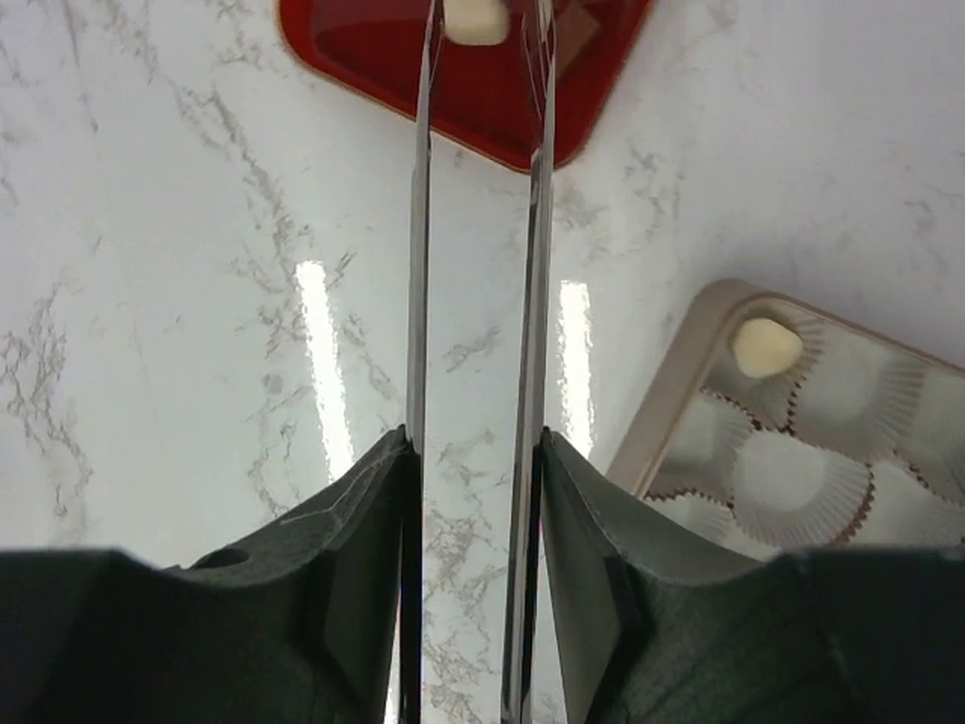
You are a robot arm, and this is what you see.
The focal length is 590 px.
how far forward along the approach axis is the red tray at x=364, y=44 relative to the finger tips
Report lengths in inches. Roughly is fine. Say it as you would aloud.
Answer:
ten inches
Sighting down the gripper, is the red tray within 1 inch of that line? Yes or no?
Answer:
no
